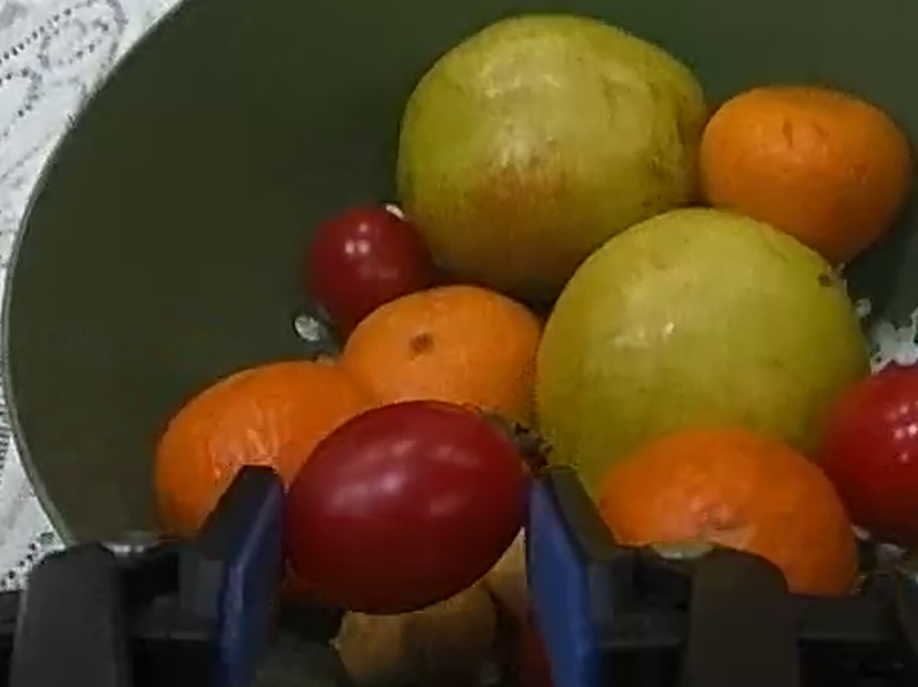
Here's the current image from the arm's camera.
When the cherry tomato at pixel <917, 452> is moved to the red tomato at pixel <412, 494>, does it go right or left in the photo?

left

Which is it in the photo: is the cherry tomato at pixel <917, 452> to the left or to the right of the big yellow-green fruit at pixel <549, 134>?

right

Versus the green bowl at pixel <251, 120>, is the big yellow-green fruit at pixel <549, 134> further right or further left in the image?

right

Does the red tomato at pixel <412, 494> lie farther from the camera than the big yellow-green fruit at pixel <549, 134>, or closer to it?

closer

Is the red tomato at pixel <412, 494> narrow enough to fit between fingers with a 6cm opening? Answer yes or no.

yes

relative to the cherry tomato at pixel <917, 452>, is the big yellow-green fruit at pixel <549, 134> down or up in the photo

up

